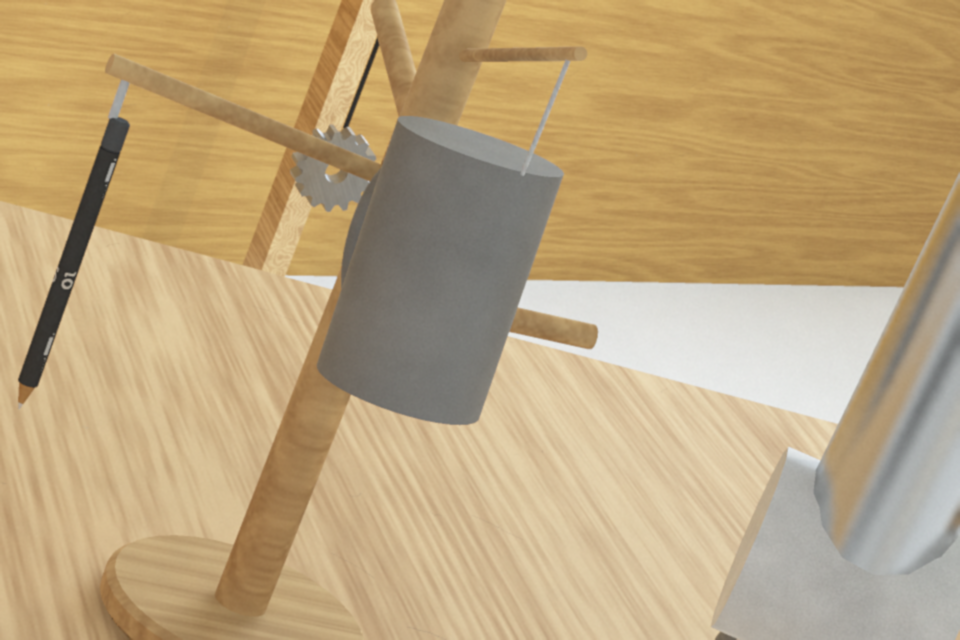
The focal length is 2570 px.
Along the viewing direction, how far away is the spot at pixel (511,254)? I need it in cm. Round it. Approximately 94 centimeters.
If I'm looking through this camera, how far away is the pen seen at (72,256)? I need it in cm. Round it. Approximately 100 centimeters.
Camera distance of the mug seen at (436,270)? I need it in cm. Round it. Approximately 93 centimeters.
Tell me the distance from the viewpoint to the spot at pixel (307,591). I need it in cm. Round it. Approximately 112 centimeters.
